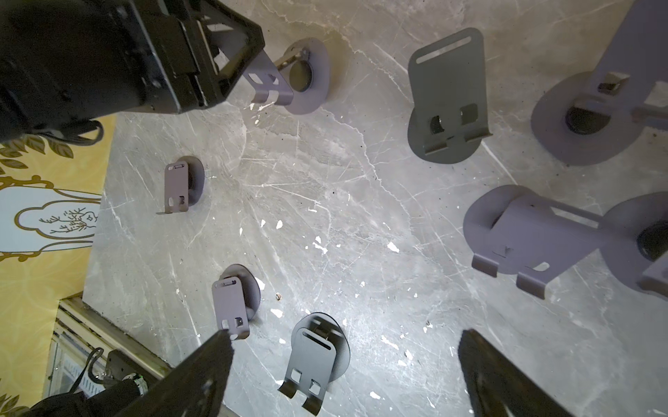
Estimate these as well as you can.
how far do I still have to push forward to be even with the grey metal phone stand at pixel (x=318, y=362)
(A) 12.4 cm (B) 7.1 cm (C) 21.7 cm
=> (A) 12.4 cm
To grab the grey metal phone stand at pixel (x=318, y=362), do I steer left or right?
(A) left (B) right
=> (A) left
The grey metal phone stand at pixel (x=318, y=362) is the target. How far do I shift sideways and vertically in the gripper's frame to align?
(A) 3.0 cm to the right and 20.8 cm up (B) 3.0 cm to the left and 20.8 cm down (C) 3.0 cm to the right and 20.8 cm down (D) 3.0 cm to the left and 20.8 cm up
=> (B) 3.0 cm to the left and 20.8 cm down
